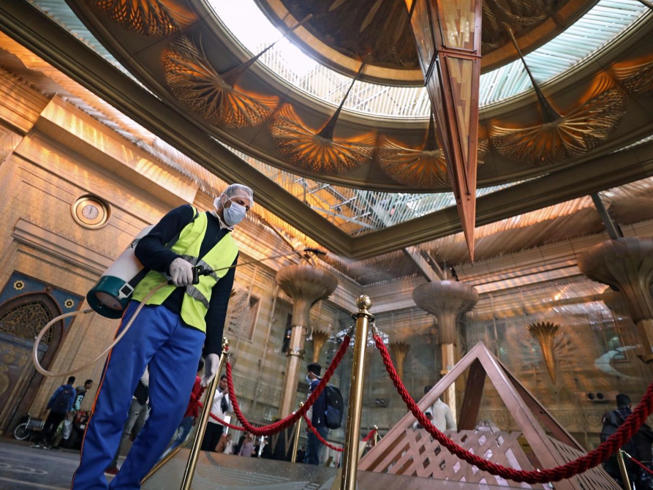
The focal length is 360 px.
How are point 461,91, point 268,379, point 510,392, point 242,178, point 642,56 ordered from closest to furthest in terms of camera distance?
point 510,392 → point 461,91 → point 642,56 → point 242,178 → point 268,379

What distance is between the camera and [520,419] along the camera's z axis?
1927 mm

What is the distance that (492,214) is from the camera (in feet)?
19.2

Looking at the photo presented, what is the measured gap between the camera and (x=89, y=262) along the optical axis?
707 centimetres

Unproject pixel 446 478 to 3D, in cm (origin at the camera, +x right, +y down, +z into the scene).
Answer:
(62, 121, 189)

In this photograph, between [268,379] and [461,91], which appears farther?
[268,379]

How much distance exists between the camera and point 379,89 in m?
5.39

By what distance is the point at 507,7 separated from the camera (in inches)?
163

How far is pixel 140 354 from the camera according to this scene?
138cm

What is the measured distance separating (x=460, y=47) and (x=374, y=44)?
229 centimetres

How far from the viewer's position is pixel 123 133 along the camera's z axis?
7601 mm

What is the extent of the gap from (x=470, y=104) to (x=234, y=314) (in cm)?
720

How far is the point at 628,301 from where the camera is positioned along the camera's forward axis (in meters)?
6.14

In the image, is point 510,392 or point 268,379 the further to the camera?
point 268,379

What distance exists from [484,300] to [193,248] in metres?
8.64

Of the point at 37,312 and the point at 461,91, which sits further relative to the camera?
the point at 37,312

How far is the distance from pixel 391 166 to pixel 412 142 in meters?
0.44

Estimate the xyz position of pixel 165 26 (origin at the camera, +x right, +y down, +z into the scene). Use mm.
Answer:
(-1817, -2458, 4049)

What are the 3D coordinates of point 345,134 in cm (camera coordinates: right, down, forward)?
(27, -161, 531)

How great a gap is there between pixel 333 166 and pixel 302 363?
6.41 metres

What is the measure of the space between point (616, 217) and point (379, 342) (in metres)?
8.15

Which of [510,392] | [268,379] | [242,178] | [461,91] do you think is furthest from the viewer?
[268,379]

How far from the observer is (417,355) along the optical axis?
9.16 meters
